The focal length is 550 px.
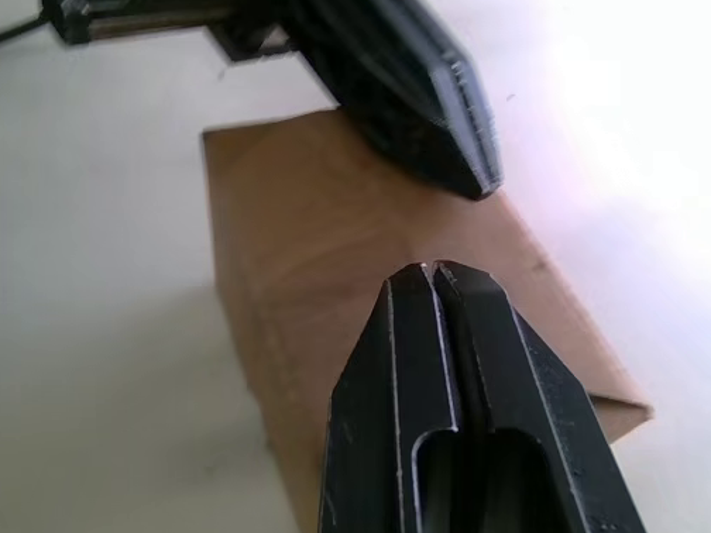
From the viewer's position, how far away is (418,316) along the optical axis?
0.077m

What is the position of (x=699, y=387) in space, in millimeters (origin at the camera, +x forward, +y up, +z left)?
(175, -40, -113)

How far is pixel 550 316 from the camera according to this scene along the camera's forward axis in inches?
4.29

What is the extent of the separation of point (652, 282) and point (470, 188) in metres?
0.116

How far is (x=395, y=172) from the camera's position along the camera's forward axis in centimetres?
13.1

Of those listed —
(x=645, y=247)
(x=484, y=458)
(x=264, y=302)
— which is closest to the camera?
(x=484, y=458)

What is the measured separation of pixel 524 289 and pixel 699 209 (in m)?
0.160

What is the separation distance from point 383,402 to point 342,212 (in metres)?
0.066

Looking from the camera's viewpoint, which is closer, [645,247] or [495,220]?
[495,220]

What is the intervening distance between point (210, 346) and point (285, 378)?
0.243 ft

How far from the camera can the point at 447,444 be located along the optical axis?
0.060 m

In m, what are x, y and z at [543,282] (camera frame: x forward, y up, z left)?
(0.114, -0.003, -0.040)

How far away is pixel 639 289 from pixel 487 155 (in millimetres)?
111

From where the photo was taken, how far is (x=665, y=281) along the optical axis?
20.0 cm

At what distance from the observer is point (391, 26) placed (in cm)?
11.8

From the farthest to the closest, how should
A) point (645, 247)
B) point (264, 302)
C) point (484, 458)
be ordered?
point (645, 247) > point (264, 302) > point (484, 458)

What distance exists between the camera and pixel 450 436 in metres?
0.060

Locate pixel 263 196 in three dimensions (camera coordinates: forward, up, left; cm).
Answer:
(12.5, 1.6, 2.1)

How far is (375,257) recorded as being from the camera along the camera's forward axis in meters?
0.116

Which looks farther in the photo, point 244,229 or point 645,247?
point 645,247

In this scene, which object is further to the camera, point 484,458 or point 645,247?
point 645,247

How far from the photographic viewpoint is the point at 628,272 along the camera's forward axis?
20.1 centimetres
